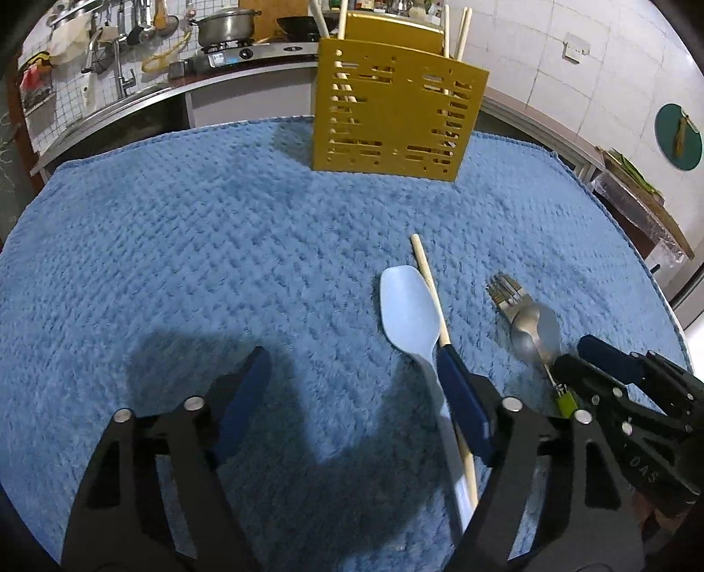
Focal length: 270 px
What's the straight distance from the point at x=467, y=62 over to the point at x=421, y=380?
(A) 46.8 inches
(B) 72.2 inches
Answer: (B)
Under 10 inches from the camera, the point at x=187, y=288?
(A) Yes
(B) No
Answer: (A)
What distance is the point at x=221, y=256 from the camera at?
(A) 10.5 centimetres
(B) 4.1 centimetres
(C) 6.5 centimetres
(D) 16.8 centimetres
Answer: (D)
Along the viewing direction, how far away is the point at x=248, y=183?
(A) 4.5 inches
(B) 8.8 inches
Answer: (B)
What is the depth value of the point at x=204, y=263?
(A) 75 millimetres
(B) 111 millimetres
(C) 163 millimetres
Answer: (C)
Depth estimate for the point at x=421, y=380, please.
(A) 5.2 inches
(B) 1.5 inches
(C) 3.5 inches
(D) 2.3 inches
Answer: (A)
